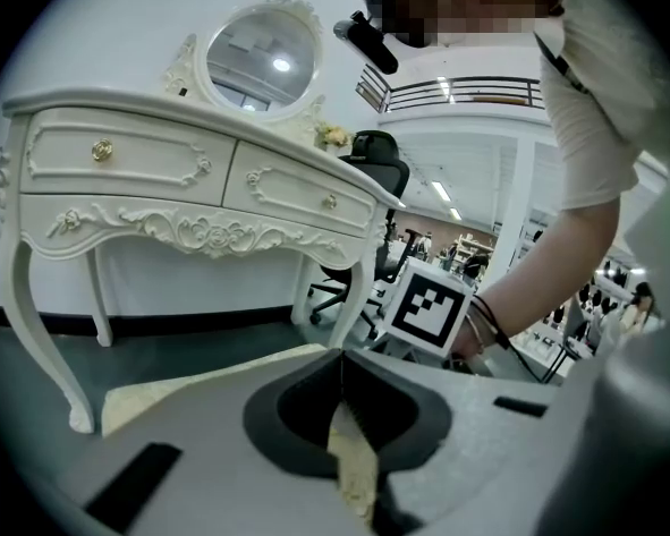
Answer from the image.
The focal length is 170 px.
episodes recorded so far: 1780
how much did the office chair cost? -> i can't tell its price from a photo.
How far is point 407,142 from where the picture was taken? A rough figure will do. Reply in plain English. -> I'd estimate 2.49 m.
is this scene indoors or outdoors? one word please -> indoors
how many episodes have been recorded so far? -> 1780 episodes
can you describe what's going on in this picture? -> a person is leaning in from the right, with a hand next to a white cube that has a black and white marker on it. behind that there's an ornate white dressing table with a mirror and a black office chair. further back is a big bright room with people and a railing up above.
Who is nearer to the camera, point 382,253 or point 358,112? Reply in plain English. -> point 382,253
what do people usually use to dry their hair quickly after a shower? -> a hair dryer
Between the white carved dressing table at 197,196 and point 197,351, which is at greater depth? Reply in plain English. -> Point 197,351 lies farther out.
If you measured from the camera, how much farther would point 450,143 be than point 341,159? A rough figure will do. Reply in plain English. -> The gap is 1.15 m.
